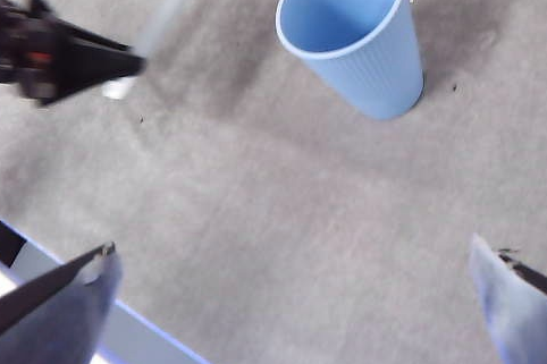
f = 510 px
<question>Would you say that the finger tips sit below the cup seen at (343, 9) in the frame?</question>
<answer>Yes.</answer>
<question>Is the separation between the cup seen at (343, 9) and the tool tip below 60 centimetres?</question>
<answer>Yes.</answer>
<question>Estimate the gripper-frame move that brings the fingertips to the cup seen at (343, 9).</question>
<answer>Right 3.1 centimetres, up 4.0 centimetres and forward 26.0 centimetres.</answer>
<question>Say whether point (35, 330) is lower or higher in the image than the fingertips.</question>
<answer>Lower.</answer>
